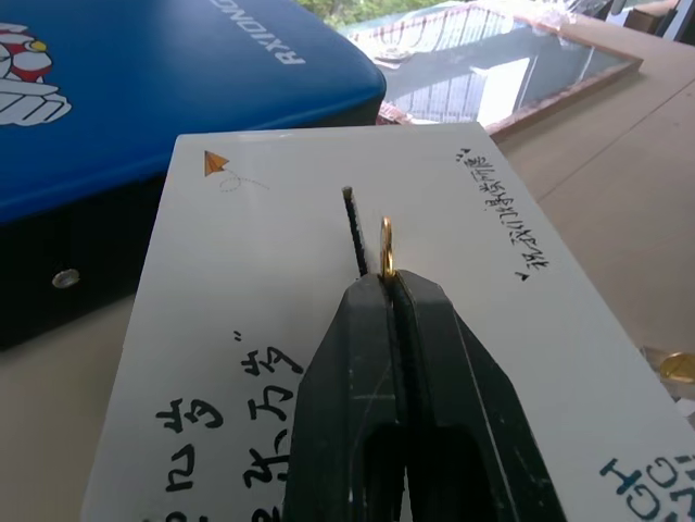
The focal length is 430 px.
Prompt: Work out how much farther pixel [535, 126] lies from the camera than pixel [424, 191] does. A rough figure will do. Spell it out.
Response: two hundred eighty-seven millimetres

Prompt: need distance the gold coin at [386, 244] to pixel [152, 334]
A rough figure will do. Spell it out.
Response: sixty-five millimetres

Prompt: Quick one: depth of the gold coin at [386, 244]? A rough figure will do. Spell it out.
Response: one hundred twenty millimetres

Prompt: Is it pixel [189, 186] or pixel [241, 15] that's closer to the camera?
Response: pixel [189, 186]

Prompt: What is the depth value of pixel [152, 334]? A rough figure will do. Spell it out.
Response: one hundred two millimetres

Prompt: Tell me the distance from the camera to pixel [138, 468]. A rough figure will do. Spell it out.
Response: eighty-two millimetres

